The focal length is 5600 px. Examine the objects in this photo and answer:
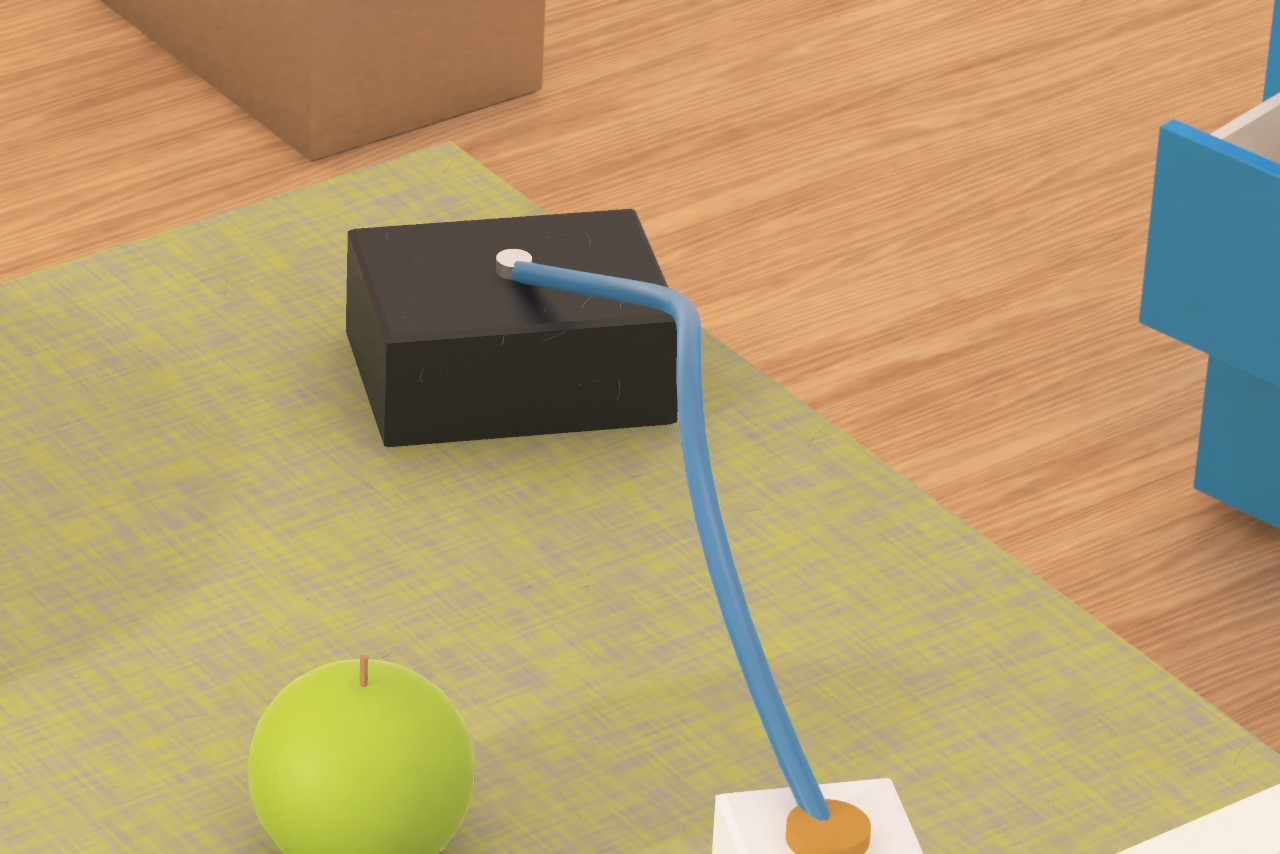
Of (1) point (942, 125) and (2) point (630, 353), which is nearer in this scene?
(2) point (630, 353)

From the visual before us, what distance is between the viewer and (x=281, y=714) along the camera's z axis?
1.68 metres

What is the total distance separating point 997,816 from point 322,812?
0.722 ft

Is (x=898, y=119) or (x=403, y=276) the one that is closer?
(x=403, y=276)

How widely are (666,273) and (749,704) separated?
164.5 cm

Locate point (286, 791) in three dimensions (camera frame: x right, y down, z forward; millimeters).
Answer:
(-105, 109, 1668)

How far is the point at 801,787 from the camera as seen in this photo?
1540 millimetres

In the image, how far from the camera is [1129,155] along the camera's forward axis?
357.3 cm

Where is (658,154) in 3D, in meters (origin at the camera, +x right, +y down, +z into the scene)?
(0.012, -0.172, 3.547)

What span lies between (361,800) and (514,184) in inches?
73.39

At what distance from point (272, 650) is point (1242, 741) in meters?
0.31

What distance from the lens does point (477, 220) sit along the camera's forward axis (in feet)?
6.40

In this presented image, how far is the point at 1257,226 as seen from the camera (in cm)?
300.2

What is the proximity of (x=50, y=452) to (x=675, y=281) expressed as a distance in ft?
5.05

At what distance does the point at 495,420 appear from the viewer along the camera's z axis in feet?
6.26

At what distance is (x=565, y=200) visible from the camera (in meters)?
3.49

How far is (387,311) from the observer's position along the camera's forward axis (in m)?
1.90

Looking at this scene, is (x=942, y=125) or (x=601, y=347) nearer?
(x=601, y=347)

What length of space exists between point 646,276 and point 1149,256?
1173 mm

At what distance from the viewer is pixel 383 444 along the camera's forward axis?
6.260ft

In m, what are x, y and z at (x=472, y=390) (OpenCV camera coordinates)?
(-0.057, -0.012, 1.899)
